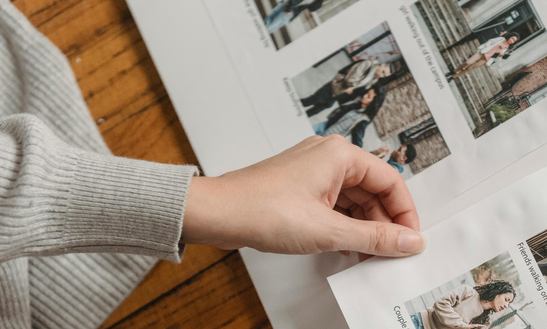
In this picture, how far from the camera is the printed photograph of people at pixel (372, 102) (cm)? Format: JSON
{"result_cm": 32.6}

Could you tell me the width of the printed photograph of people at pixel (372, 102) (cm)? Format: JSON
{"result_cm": 6.7}

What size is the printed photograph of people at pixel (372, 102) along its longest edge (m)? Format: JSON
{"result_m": 0.108}

